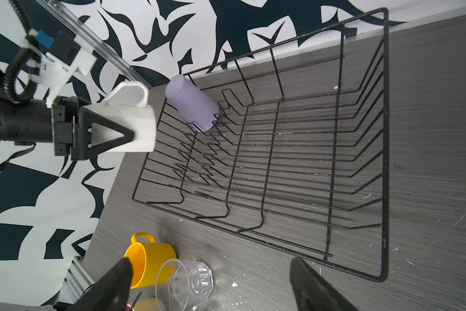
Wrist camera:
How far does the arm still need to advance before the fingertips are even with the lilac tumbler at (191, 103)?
Approximately 36.0cm.
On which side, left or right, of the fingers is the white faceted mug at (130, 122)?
Left, judging by the image.
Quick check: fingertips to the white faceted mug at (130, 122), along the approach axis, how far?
22.5cm along the approach axis.
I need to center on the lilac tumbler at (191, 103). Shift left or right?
For the lilac tumbler at (191, 103), it's left.
